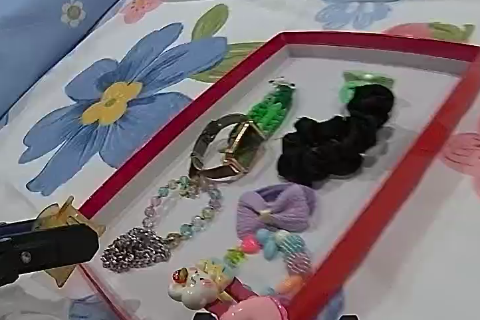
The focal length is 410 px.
To put the purple hair clip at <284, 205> where the tray at <439, 79> is, should it go right or left in the photo?
right
The tray at <439, 79> won't move. To reach it, does the purple hair clip go up or down in the image?
up
